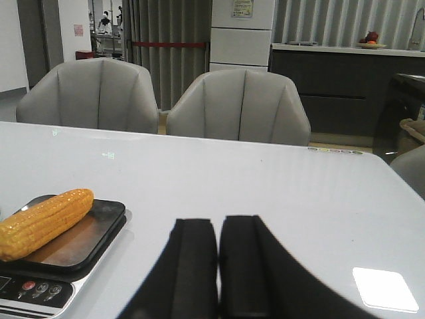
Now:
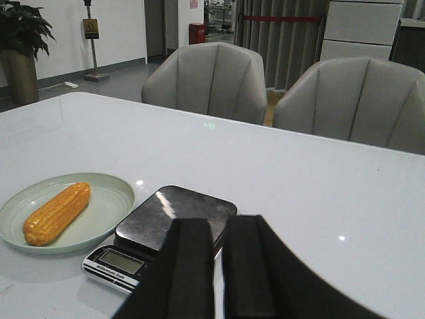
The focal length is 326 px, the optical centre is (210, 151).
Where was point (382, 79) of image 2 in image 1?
[259, 86]
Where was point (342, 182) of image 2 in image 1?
[231, 173]
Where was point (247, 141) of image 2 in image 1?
[139, 148]
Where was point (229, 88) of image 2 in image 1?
[118, 102]
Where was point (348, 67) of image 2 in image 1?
[229, 77]
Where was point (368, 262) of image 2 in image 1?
hidden
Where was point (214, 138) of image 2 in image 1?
[102, 149]
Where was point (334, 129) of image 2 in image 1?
[224, 134]
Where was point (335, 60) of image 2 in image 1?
[217, 71]
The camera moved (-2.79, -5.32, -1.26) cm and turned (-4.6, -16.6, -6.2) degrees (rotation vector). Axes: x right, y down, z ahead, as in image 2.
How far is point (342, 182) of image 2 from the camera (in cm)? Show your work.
Same point in image 1: (231, 173)
Lens distortion: small
Corrected for the turn = (231, 173) rotated by (4.6, 16.6, 6.2) degrees = (329, 155)
Parallax in y = 155 - 182 = -27 px
Pixels from centre = 155 - 151 = 4 px
Depth = (focal length × move down - pixels from centre × move ahead) / parallax = (326 × (-5.32) - 4 × (-1.26)) / (-27) = (-1734.32 - (-5.04)) / (-27) = -1729.28 / (-27) = 64.0 cm
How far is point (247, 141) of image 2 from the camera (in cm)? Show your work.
Same point in image 1: (139, 148)
Lens distortion: small
Corrected for the turn = (139, 148) rotated by (4.6, 16.6, 6.2) degrees = (236, 119)
Parallax in y = 119 - 141 = -22 px
Pixels from centre = 119 - 151 = -32 px
Depth = (focal length × move down - pixels from centre × move ahead) / parallax = (326 × (-5.32) - (-32) × (-1.26)) / (-22) = (-1734.32 - 40.32) / (-22) = -1774.64 / (-22) = 80.7 cm
